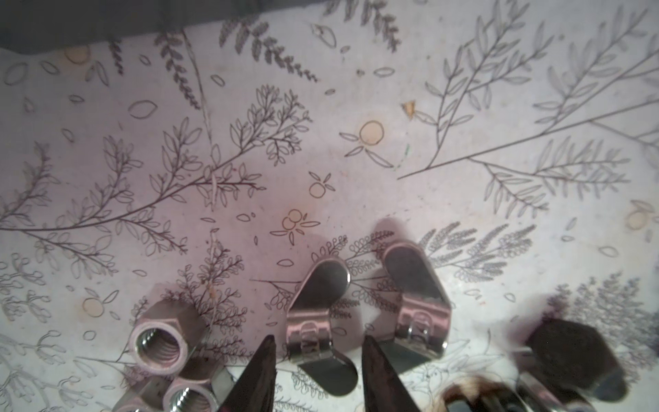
**What depth does the camera see the shiny silver winged nut seen at column 313, row 321 at? Give it in inches. Round it. Don't use digits.**
Three inches.

